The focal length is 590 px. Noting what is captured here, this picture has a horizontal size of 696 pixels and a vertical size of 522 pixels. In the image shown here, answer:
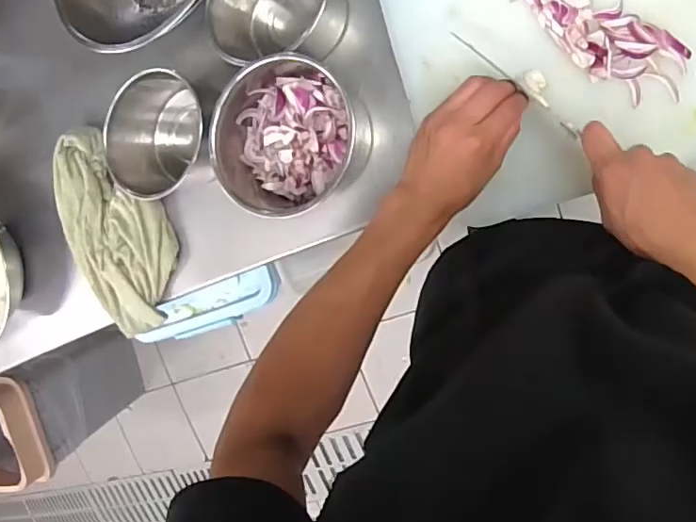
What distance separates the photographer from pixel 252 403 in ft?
1.298

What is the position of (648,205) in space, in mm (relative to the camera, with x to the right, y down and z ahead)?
(206, -40, 365)

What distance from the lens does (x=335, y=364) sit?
43.0 centimetres

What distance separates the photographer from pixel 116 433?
6.434ft

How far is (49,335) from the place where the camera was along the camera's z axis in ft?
2.207

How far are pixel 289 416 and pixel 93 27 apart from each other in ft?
1.432

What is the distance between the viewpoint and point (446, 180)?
17.77 inches

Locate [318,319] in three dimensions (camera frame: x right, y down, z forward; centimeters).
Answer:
(-2.2, 4.2, 42.3)

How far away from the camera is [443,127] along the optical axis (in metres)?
0.443

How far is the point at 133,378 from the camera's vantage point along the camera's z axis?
62.86 inches

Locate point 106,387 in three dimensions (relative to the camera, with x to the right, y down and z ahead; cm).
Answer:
(-69.1, 33.0, 149.2)

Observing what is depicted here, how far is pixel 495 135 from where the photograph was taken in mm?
443

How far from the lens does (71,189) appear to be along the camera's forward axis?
0.627 meters
